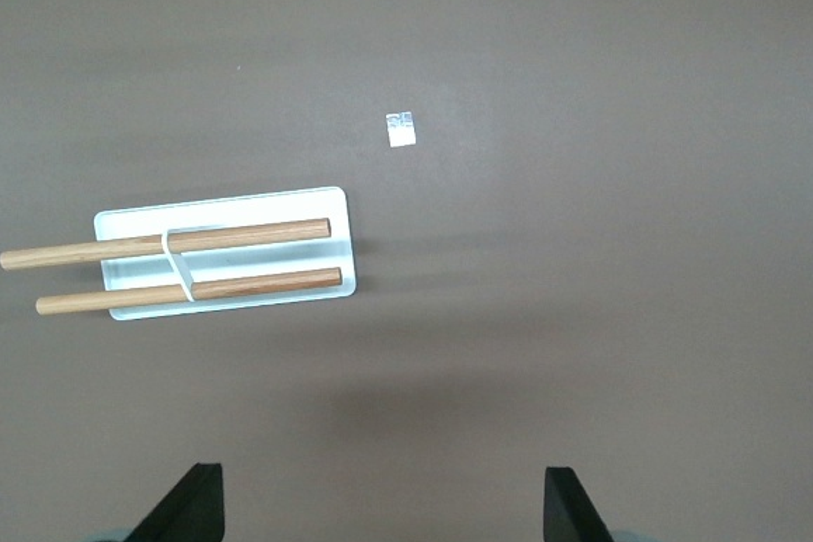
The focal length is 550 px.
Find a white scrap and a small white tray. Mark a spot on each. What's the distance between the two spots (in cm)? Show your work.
White scrap: pixel (399, 132), depth: about 52.1 cm
Small white tray: pixel (275, 256), depth: about 52.8 cm
Gap across the image: about 16.8 cm
Depth gap = 52.8 - 52.1 = 0.7 cm
Total distance = sqrt(gap across the image^2 + depth gap^2) = sqrt(16.8^2 + 0.7^2) = 16.8 cm
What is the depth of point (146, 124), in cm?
51.4
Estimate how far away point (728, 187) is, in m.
0.535
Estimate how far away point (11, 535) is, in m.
0.553
